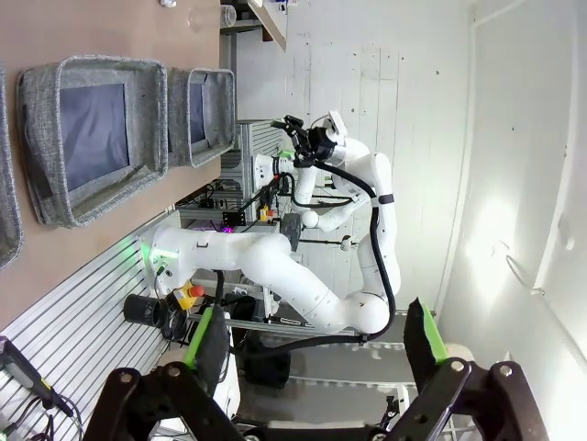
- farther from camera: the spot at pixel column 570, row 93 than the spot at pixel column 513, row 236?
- no
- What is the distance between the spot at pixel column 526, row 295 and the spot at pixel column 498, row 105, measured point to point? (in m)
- 1.64 metres
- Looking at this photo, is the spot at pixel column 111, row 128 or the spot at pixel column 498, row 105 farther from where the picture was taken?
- the spot at pixel column 498, row 105
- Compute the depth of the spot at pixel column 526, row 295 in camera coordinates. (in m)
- 1.98 metres
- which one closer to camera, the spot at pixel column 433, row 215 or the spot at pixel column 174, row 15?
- the spot at pixel column 174, row 15
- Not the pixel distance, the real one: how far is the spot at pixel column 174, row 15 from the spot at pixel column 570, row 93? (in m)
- 2.12 metres
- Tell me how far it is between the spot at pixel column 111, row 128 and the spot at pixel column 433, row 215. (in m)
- 3.57 metres
